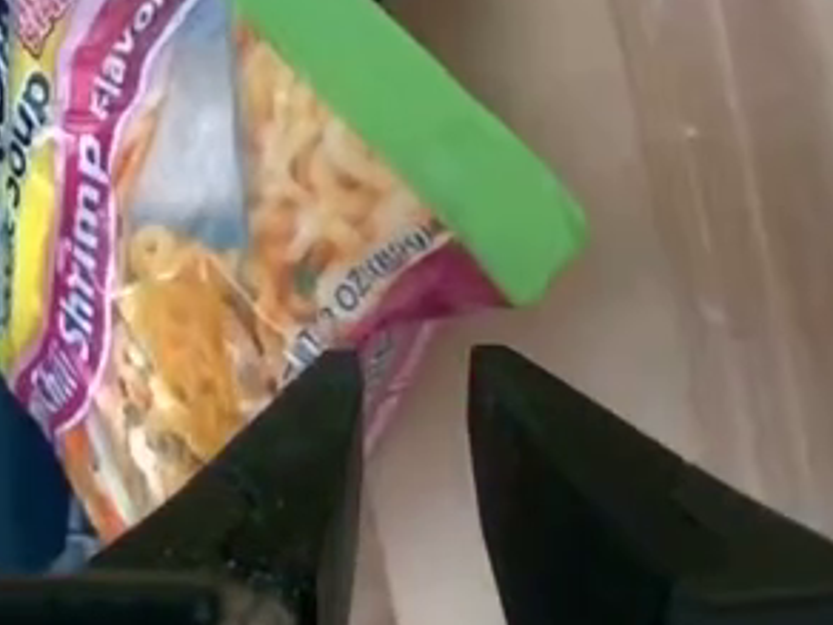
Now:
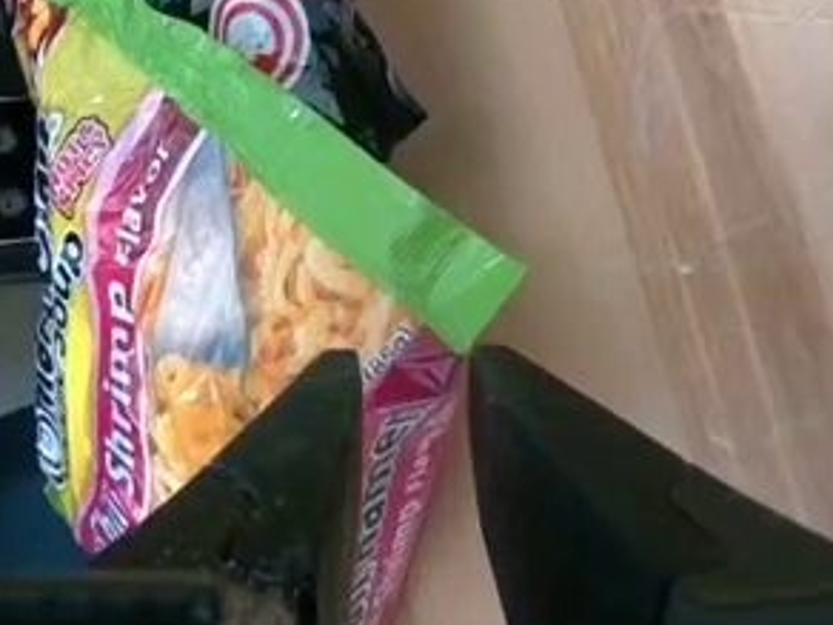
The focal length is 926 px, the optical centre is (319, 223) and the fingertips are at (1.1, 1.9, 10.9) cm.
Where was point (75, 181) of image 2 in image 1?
[46, 15]
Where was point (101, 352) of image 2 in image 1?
[63, 209]
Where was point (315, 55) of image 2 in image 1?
out of view
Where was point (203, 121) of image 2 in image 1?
out of view
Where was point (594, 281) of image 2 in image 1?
[591, 146]
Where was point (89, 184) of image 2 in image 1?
[63, 21]
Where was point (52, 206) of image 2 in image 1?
[15, 40]
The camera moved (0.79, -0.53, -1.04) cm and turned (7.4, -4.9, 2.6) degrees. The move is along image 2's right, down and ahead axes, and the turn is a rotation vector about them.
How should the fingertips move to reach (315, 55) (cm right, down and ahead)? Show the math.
Same point in image 1: out of view, so can't triangulate
Depth by eye ≈ 12.9 cm
Right of the camera = (x - centre x) · depth / focal length = (315 - 319) · 12.9 / 926 = -0.1 cm
Down from the camera = (y - centre y) · depth / focal length = (55 - 223) · 12.9 / 926 = -2.3 cm
From the fingertips = (right, down, depth) - fingertips = (-0.1, -2.3, 12.9) - (1.1, 1.9, 10.9) = (-1.2, -4.2, 2.0) cm
If I closed now, would that point be between the fingertips? no
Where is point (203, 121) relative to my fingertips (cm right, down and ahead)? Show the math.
Same point in image 1: out of view, so can't triangulate
Depth by eye ≈ 13.7 cm
Right of the camera = (x - centre x) · depth / focal length = (203 - 319) · 13.7 / 926 = -1.7 cm
Down from the camera = (y - centre y) · depth / focal length = (121 - 223) · 13.7 / 926 = -1.5 cm
From the fingertips = (right, down, depth) - fingertips = (-1.7, -1.5, 13.7) - (1.1, 1.9, 10.9) = (-2.8, -3.4, 2.8) cm
If I closed now, would that point be between the fingertips? no
